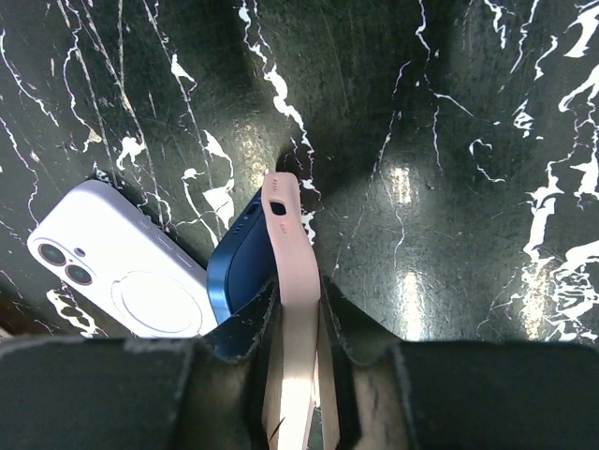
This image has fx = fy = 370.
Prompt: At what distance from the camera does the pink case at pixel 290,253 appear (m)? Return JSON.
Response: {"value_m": 0.109}

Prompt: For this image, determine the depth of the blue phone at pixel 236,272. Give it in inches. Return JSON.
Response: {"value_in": 4.6}

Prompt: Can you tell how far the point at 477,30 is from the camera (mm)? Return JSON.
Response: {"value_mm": 123}

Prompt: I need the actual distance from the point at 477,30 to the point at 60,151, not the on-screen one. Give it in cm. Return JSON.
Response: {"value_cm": 18.9}

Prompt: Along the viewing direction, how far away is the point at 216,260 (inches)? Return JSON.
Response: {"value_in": 4.5}

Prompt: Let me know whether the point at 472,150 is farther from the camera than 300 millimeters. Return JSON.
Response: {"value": false}

